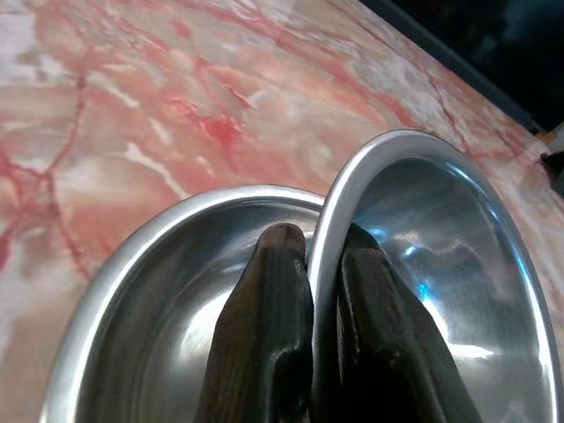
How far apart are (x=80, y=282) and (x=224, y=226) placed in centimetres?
6.2

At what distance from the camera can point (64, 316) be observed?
135 millimetres

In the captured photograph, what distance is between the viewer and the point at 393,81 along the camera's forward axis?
1.628 ft

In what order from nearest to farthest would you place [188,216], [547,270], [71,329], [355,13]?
1. [71,329]
2. [188,216]
3. [547,270]
4. [355,13]

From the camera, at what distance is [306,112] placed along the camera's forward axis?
32.2 centimetres

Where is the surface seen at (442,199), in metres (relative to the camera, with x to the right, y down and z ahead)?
(0.062, -0.005, 0.141)

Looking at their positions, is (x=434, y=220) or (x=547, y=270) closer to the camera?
(x=434, y=220)

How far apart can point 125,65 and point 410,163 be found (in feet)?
0.69

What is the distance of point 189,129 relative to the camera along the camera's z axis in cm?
23.4

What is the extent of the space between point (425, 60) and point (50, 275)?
70.9 centimetres

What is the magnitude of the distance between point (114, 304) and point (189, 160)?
0.12 meters

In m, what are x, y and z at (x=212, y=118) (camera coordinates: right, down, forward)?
(-0.050, -0.066, 0.253)

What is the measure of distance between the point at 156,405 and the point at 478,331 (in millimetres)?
130

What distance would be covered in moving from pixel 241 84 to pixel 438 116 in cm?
32.5

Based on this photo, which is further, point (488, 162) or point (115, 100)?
point (488, 162)

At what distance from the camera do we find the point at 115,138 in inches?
7.88

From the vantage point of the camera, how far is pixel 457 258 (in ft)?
0.50

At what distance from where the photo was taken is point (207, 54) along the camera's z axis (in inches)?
11.83

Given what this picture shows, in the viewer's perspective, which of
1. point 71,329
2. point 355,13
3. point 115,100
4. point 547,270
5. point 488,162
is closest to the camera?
point 71,329

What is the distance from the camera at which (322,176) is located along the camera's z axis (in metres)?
0.28

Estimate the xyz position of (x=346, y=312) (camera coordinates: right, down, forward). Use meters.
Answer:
(0.012, 0.019, 0.067)

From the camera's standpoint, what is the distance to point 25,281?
13.6cm

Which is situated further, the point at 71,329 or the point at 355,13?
the point at 355,13
